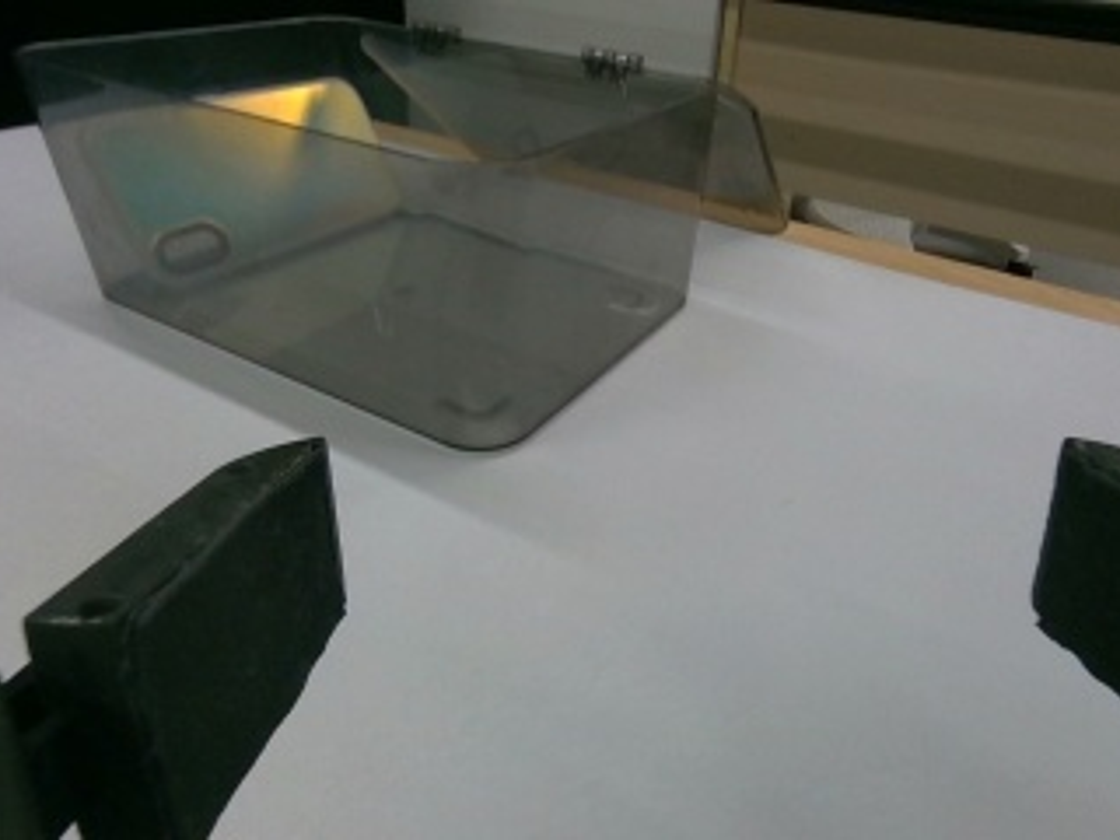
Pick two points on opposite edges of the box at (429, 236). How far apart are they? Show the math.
True size ≈ 25.3 cm
Edges: (64, 184), (687, 273)
Apparent size = √((687 − 64)² + (273 − 184)²) = 629 px
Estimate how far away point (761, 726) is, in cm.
17.9
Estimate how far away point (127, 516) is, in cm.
22.2
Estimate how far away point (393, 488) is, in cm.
24.0
